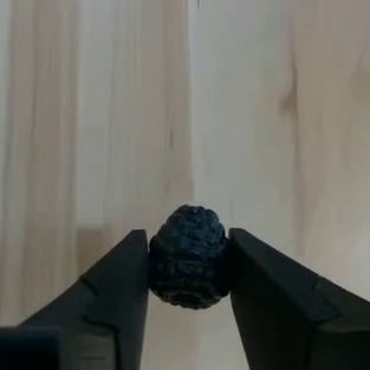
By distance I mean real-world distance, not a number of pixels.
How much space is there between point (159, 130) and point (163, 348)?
79mm

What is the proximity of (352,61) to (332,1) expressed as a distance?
0.094 feet

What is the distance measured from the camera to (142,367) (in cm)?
13.2

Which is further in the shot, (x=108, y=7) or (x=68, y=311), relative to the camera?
(x=108, y=7)

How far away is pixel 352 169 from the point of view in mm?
163

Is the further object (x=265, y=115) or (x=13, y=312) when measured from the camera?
(x=265, y=115)

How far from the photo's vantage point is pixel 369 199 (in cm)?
16.3

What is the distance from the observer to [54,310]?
0.061 m

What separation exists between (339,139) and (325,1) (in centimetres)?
6.2

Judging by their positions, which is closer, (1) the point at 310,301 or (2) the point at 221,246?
(1) the point at 310,301

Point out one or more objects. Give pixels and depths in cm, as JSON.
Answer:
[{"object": "small dark bumpy berry", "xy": [188, 256], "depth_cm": 9.2}]

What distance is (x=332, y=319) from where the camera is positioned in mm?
61

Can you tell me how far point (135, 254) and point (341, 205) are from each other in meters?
0.105

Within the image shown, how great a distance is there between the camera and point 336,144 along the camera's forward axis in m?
0.163

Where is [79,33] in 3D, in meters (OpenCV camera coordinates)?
(-0.041, -0.058, 0.145)

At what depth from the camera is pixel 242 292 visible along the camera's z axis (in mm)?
92

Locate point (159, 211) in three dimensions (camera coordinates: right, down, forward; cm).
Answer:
(-1.0, 1.0, 14.2)

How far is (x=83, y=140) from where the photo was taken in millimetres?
140
